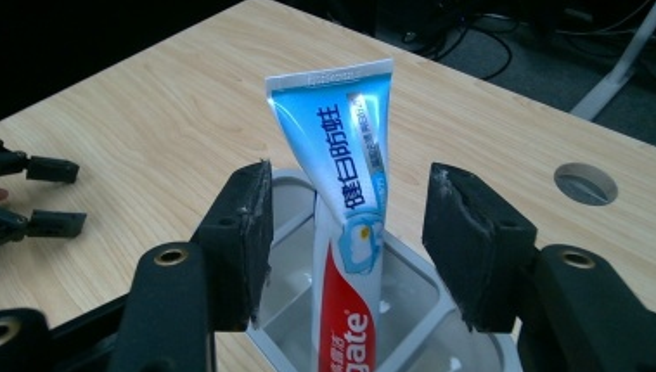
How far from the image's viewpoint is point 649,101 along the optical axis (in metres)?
1.365

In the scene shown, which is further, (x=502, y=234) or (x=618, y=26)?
(x=618, y=26)

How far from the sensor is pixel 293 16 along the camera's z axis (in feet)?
1.833

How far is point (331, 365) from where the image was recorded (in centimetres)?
16.7

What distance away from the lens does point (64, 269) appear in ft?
1.008

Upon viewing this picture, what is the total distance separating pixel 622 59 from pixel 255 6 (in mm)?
1380

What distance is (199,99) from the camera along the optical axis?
44.0 centimetres

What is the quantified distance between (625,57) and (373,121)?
1.602 m

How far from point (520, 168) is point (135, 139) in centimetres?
39.1

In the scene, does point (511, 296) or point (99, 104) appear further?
point (99, 104)

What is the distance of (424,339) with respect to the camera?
150mm

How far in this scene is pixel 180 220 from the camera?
0.333m

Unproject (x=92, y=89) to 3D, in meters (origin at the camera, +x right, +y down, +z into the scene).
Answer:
(-0.300, -0.124, 0.468)

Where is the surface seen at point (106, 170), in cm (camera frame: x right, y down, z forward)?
(-22.7, -1.6, 37.8)

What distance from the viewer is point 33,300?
0.290 meters

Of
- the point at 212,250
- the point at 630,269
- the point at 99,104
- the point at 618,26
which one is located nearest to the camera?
the point at 212,250

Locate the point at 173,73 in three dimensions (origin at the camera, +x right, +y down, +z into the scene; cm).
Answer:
(-19.9, -14.6, 47.8)

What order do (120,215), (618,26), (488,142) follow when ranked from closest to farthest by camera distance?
(120,215)
(488,142)
(618,26)

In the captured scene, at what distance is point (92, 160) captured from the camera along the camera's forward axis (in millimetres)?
387

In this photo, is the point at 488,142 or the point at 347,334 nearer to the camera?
the point at 347,334

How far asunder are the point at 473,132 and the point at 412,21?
140.9 cm

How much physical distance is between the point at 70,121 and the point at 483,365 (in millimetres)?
480

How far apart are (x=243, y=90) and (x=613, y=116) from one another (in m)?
1.414
